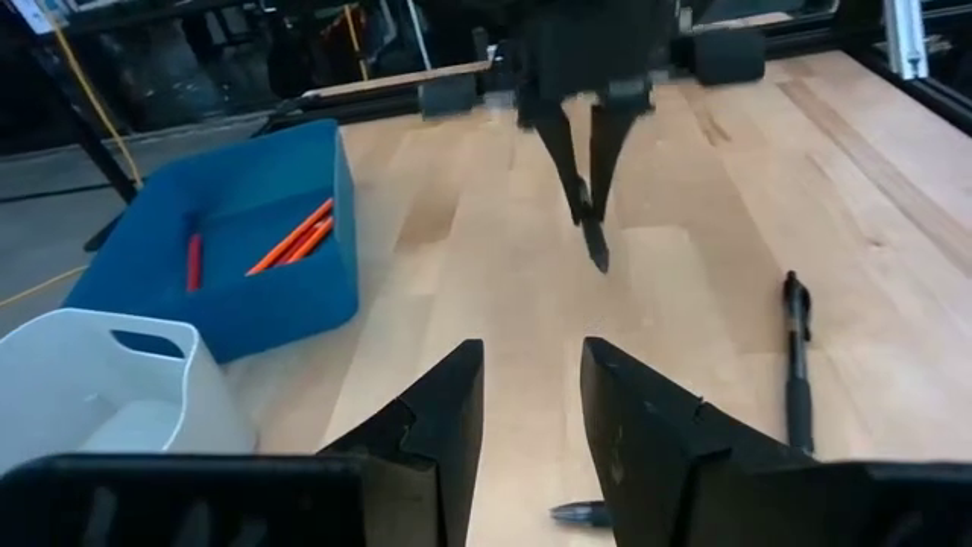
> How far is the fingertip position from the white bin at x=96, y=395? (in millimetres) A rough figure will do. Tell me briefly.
About 339 mm straight-line.
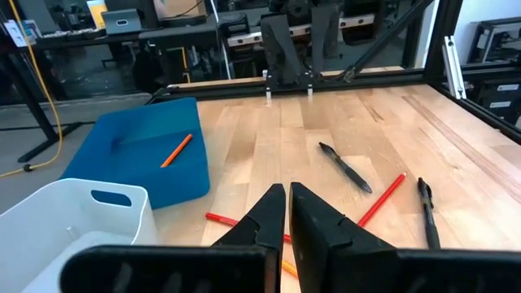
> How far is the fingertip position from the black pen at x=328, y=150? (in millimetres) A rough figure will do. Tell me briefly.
About 340 mm straight-line.
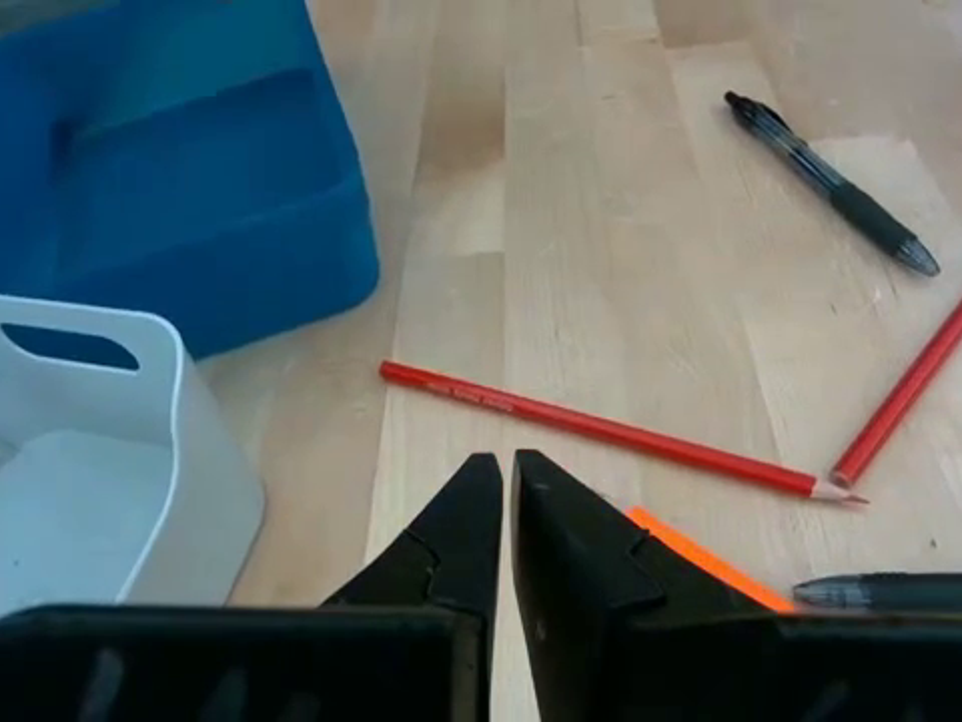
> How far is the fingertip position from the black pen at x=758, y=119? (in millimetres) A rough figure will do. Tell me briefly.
About 286 mm straight-line.
